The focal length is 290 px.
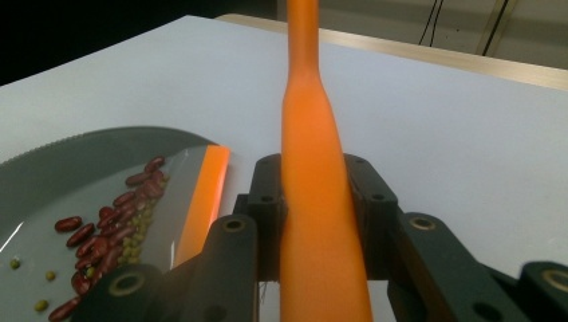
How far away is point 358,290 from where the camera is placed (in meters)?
0.068

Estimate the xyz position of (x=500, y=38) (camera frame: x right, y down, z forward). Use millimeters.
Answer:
(866, -487, 1154)

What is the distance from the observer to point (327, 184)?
0.091 m

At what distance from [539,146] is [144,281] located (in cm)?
28.3

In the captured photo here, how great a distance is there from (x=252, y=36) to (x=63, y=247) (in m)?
0.362

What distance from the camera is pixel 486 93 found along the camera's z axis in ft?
0.933

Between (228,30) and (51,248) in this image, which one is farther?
(228,30)

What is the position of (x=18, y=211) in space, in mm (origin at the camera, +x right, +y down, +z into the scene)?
(-179, 34, 195)

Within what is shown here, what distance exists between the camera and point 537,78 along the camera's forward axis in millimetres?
336

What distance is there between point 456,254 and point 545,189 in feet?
0.638

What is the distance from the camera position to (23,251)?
183mm

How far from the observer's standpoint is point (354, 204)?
3.35 inches

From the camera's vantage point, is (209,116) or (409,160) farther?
(209,116)

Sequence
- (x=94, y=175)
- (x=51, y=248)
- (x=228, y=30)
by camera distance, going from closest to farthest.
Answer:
(x=51, y=248) < (x=94, y=175) < (x=228, y=30)

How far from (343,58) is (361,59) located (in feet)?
0.071

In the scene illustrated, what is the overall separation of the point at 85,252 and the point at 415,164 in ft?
0.750

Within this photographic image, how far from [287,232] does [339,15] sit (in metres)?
1.530

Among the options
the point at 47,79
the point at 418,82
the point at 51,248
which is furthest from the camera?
the point at 47,79

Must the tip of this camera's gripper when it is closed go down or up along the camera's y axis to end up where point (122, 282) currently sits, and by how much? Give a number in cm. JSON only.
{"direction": "down", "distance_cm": 1.7}

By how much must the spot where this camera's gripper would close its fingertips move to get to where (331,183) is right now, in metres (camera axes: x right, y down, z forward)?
(0.006, 0.001, -0.021)

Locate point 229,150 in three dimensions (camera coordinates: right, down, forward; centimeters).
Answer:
(-4.4, -0.8, 24.0)

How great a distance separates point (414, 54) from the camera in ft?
1.327

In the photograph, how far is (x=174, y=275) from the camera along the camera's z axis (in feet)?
0.212

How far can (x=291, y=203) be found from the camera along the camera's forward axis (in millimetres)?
87

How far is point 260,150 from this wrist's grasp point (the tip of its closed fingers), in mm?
132

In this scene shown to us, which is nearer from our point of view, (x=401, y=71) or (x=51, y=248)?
(x=51, y=248)

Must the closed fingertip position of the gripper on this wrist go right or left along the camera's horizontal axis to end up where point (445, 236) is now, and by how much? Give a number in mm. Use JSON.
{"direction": "right", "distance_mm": 27}
